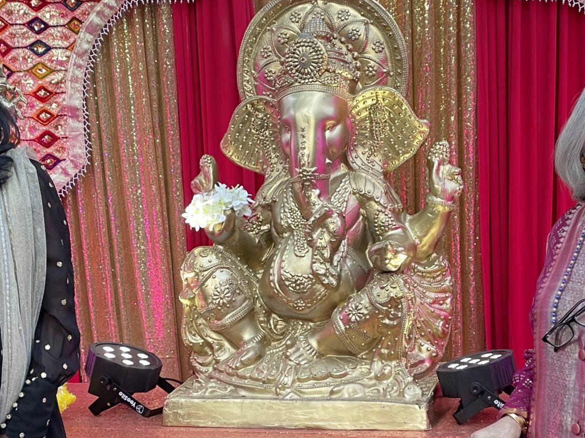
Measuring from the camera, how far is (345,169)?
99.0 inches

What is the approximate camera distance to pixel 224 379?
2.47 m

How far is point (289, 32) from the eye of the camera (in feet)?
8.21

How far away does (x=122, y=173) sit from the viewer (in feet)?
13.0

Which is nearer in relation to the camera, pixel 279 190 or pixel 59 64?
pixel 279 190

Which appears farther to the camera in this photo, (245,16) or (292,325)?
(245,16)

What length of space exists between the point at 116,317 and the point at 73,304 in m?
2.20

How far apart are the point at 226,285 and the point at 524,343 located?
1.75 meters

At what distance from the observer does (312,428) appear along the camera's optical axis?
7.61 ft

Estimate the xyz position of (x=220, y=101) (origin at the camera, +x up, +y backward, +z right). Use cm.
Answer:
(56, -375, -34)

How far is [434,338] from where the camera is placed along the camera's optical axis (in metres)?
2.47

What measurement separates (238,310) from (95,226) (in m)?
1.72

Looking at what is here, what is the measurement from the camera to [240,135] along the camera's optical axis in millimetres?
2697

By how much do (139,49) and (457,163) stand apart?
1626mm

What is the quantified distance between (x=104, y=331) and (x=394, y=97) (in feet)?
7.41

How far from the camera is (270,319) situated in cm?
259

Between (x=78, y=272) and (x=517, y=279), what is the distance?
7.25 ft

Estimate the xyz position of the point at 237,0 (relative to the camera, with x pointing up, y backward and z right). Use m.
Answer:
(1.02, -3.65, -0.25)

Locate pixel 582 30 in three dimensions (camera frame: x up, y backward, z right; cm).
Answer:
(82, -340, 127)

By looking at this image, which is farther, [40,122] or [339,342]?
[40,122]

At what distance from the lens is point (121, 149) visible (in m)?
3.93
